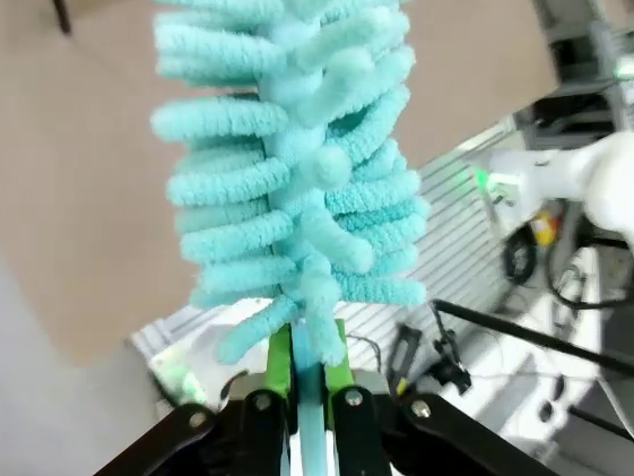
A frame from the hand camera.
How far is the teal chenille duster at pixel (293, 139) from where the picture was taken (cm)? Depth: 10.3 cm.
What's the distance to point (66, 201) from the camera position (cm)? About 45.3 cm from the camera.
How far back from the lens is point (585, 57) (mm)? About 1962 mm from the camera.
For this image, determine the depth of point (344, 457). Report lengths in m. 0.087 m from the camera.
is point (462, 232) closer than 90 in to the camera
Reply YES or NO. YES
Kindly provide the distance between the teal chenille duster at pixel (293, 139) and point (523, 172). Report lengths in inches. roughly 36.9 in
